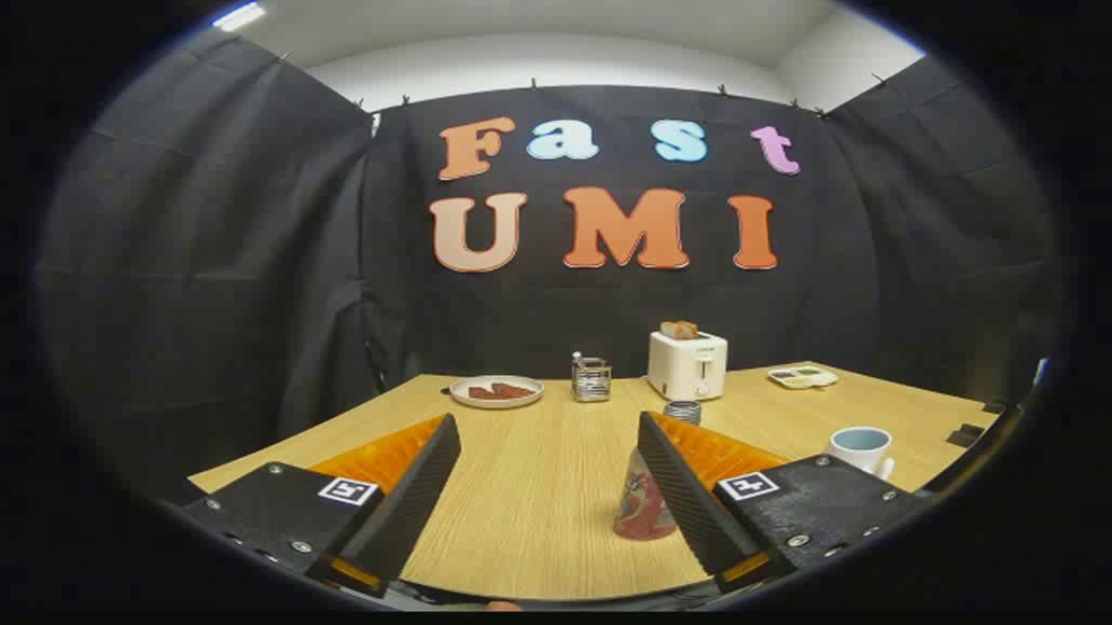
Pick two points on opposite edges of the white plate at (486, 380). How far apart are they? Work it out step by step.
Real size ≈ 21.1 cm
Opposite edges: (449, 391), (543, 391)
Apparent size = 543 − 449 = 94 px
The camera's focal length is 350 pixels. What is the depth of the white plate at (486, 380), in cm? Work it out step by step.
Distance from the camera = focal length × real size / apparent size = 350 × 21.1 / 94 = 78.6 cm
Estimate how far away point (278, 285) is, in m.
0.72
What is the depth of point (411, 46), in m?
1.26
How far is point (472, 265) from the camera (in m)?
0.94
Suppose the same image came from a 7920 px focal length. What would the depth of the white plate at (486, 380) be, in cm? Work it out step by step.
Distance from the camera = focal length × real size / apparent size = 7920 × 21.1 / 94 = 1777.8 cm
